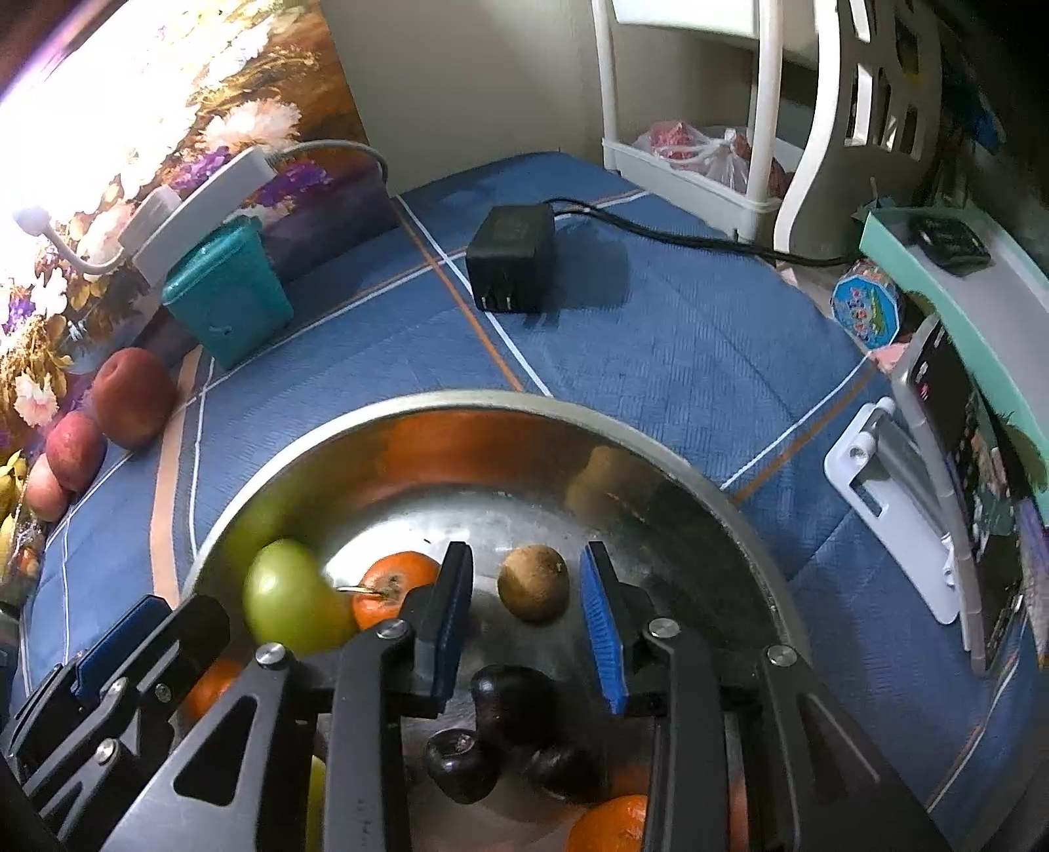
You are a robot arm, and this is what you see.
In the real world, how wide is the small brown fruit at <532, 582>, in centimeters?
about 2.4 cm
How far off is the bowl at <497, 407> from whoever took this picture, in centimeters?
about 14.1 cm
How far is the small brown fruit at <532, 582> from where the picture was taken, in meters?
about 0.123 m
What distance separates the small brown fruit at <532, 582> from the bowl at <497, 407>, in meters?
about 0.061 m
